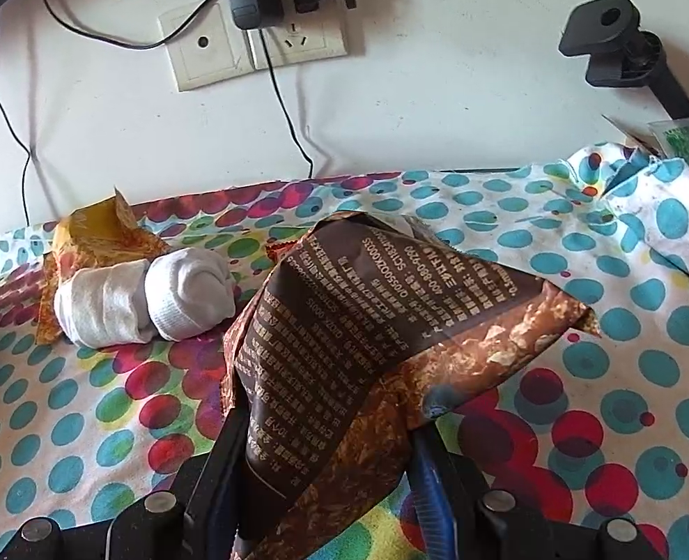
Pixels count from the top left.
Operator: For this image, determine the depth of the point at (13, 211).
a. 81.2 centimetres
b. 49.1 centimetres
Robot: b.
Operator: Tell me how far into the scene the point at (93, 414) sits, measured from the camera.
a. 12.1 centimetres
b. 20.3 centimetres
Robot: b.
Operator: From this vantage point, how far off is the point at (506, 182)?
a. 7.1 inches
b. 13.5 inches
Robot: b.
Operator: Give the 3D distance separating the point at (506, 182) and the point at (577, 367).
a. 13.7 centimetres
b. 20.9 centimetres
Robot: b.
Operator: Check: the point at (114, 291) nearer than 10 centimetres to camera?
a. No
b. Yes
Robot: a.
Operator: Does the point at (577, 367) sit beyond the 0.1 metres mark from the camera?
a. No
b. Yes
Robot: b.
